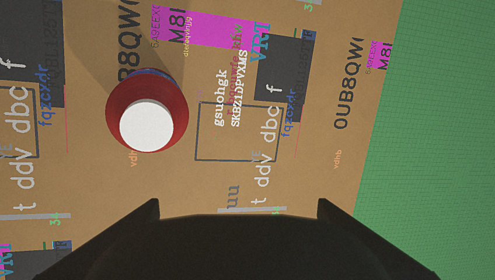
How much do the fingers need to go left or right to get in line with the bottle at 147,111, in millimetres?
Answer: Left: 53 mm.
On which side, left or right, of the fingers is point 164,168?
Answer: Left.
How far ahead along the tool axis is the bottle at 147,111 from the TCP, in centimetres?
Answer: 6.5 cm.
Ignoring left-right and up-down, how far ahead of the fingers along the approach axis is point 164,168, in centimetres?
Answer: 17.5 cm.
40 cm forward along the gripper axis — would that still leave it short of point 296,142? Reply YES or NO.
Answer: NO.
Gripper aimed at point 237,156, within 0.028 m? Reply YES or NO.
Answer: NO.
